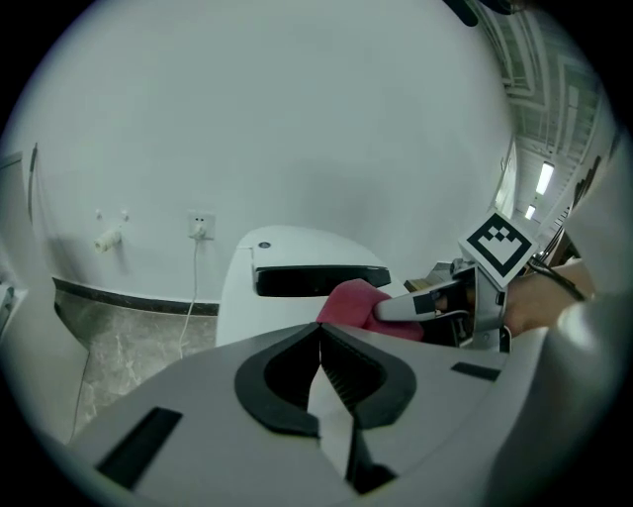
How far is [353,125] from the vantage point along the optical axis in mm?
378

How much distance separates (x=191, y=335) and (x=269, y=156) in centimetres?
73.6

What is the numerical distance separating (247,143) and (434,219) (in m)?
1.02

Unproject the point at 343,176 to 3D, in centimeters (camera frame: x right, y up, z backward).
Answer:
(8.8, 25.6, -46.6)

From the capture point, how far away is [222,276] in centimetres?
50.4

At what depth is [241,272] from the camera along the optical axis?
0.660 ft

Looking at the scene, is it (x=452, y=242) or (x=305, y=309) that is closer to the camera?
(x=305, y=309)

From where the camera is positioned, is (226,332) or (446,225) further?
(446,225)

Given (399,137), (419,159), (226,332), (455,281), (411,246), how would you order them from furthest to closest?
(411,246) > (419,159) > (399,137) > (226,332) > (455,281)

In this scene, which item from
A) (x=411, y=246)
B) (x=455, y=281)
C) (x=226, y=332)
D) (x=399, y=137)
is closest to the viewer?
(x=455, y=281)

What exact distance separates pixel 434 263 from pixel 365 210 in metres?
1.02

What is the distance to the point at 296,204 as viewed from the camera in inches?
18.33

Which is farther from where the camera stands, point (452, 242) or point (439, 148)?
point (452, 242)

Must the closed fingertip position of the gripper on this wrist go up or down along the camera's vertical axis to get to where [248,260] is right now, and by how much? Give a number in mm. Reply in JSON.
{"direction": "up", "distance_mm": 41}

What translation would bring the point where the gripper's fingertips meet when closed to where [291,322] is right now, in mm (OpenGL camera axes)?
(-40, -33, -64)

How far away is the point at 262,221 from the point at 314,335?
0.43 m

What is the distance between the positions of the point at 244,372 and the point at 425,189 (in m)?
0.89

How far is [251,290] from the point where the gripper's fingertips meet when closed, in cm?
12.3

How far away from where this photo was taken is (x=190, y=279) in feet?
1.51

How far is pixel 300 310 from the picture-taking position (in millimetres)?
192

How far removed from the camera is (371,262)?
33.1cm

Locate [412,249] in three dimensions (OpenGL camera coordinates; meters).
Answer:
(0.601, 0.024, -0.844)

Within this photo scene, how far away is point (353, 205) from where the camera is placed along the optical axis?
53.8 cm

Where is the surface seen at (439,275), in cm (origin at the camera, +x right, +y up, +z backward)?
(113.1, -21.3, -114.5)

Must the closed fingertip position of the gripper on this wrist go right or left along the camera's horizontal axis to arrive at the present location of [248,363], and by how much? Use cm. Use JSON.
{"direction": "left", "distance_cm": 3.7}

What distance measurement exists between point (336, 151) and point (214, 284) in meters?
0.65

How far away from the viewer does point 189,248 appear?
0.41m
